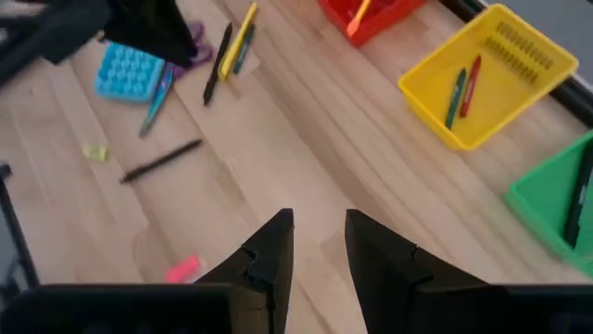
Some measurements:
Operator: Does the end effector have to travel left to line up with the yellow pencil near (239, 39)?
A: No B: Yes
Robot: B
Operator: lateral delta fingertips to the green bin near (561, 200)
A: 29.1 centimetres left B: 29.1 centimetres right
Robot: B
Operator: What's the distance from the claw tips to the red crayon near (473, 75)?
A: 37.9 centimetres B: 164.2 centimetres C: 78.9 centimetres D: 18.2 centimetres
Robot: A
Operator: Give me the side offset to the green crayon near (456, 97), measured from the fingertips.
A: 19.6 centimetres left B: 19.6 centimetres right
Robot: B
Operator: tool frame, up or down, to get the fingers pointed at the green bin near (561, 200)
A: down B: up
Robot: A
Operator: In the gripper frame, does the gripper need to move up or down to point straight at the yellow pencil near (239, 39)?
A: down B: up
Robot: B
